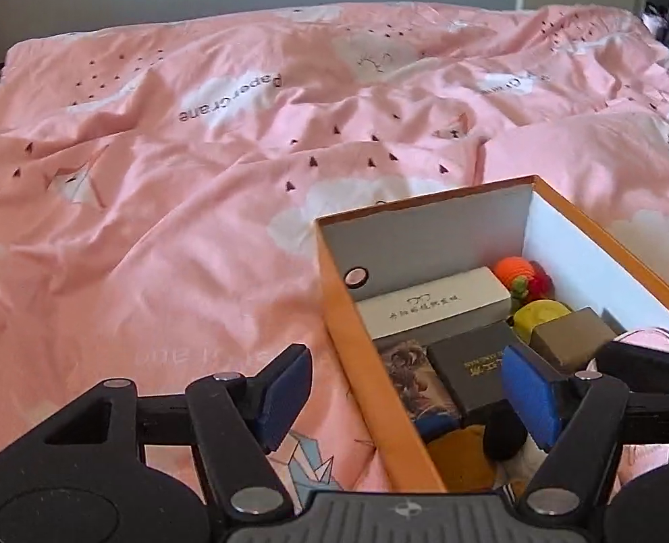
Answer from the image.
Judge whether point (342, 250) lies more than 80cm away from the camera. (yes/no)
no
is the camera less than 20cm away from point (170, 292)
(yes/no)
no
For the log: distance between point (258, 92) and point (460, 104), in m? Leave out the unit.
0.302
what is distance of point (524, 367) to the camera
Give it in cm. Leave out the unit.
11.5
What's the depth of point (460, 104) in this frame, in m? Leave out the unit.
0.710
